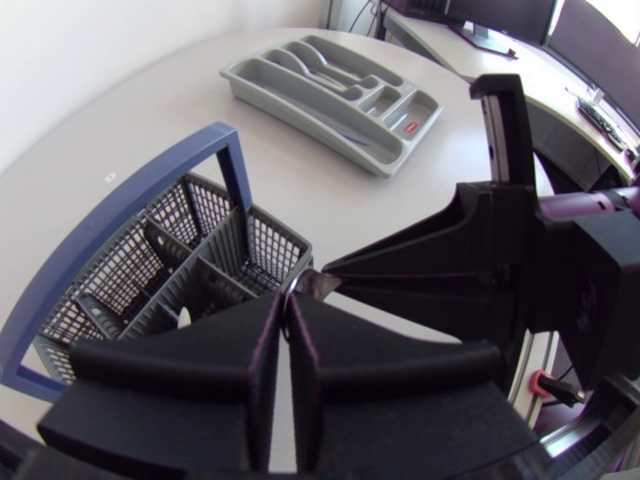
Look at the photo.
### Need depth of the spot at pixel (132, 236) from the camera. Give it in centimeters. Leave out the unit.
23.5

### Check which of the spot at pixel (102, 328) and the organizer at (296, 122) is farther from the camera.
organizer at (296, 122)

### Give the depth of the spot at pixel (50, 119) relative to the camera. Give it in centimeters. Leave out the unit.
40.7

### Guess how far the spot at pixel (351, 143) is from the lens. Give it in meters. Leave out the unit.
0.424

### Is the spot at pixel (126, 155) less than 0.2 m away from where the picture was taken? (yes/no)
No.

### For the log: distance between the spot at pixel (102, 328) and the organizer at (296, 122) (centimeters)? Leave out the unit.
40.7

